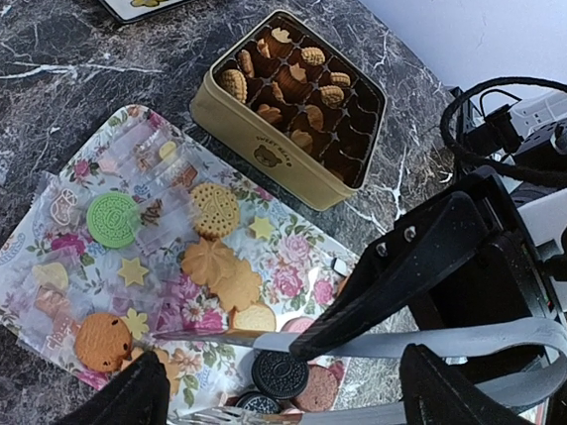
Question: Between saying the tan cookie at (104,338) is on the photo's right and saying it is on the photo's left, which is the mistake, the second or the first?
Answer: The first

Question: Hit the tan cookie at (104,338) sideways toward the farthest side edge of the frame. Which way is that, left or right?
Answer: Right

